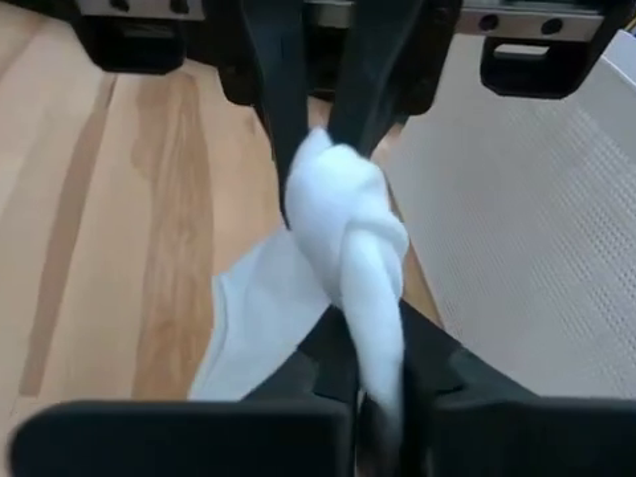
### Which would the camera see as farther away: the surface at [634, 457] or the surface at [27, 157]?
The surface at [27, 157]

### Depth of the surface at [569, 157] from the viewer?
About 26.5 cm

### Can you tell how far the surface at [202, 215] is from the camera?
About 33.6 cm

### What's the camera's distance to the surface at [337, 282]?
About 9.6 cm

